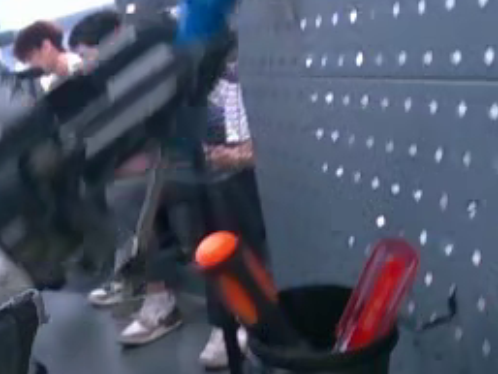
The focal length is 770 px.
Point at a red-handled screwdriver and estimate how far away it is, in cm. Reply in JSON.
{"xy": [374, 295], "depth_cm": 37.5}
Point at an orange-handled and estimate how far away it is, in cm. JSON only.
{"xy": [239, 278], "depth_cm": 38.3}
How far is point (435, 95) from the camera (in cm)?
38.7
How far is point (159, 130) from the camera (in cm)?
23.9
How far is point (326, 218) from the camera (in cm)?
56.2
